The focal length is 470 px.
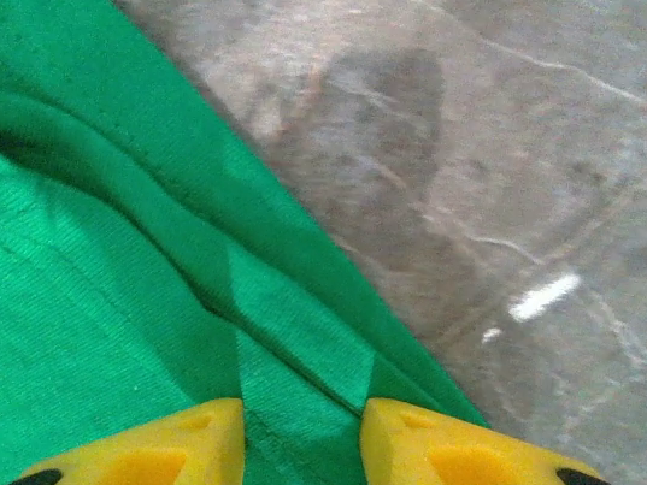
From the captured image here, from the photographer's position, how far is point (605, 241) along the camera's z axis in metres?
0.08

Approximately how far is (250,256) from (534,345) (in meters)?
0.06

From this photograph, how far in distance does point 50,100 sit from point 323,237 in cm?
5.4

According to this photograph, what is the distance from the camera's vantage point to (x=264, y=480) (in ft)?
0.31

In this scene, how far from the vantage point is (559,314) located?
8.7 cm

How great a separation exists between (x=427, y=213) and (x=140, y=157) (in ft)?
0.17

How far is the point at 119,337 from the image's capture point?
89 mm

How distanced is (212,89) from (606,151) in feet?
0.22

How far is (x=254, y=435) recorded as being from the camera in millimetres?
90

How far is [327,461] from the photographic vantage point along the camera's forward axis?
9.1 centimetres

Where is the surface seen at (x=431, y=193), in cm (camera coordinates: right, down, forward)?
(1.9, -0.9, 8.3)

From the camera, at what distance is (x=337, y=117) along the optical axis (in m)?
0.08

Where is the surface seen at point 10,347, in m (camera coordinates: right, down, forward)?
(-0.063, 0.021, 0.092)

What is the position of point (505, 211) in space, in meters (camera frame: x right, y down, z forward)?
(0.032, -0.005, 0.083)

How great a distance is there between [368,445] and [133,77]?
0.08m

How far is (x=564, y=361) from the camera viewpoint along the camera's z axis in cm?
8.9

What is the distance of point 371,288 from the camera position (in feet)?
0.28

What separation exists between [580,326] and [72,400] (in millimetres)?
100
